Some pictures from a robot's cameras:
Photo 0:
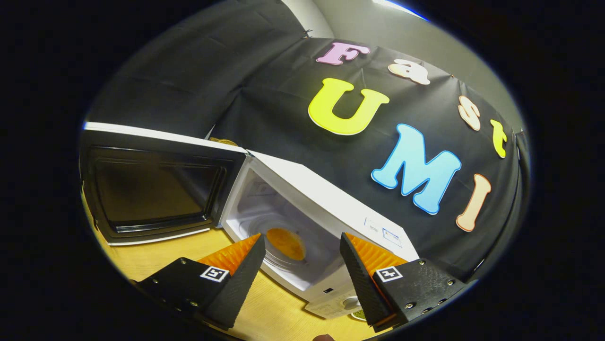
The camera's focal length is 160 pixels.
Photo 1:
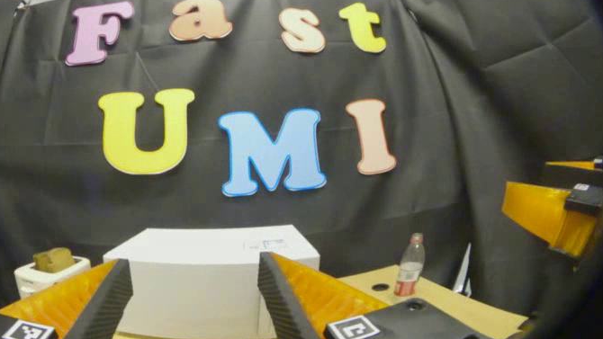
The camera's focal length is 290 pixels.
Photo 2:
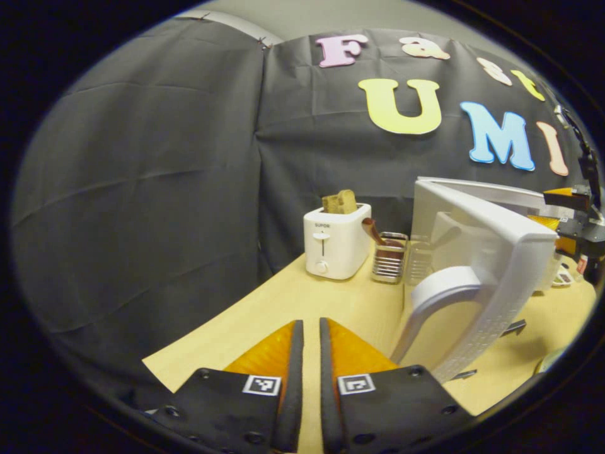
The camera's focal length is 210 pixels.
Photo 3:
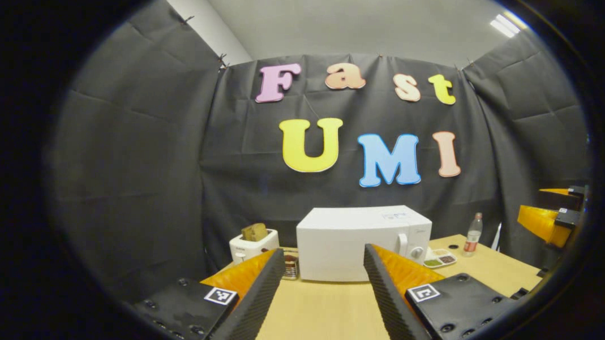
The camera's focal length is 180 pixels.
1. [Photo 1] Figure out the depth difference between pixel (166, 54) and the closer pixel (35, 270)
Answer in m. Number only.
0.481
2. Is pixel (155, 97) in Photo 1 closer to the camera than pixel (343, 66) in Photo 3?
yes
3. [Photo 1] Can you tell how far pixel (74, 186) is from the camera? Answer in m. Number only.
0.751
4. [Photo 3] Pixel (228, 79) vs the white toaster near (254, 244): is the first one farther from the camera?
yes
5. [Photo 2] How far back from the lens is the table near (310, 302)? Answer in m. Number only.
0.399
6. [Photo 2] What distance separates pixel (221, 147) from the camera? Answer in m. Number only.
0.707
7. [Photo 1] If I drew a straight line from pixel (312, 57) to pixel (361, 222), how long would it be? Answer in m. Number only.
0.763
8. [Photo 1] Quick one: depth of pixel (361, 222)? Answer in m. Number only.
1.073
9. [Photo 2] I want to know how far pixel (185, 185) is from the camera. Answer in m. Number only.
0.600
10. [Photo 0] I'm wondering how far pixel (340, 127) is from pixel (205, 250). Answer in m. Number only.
0.641
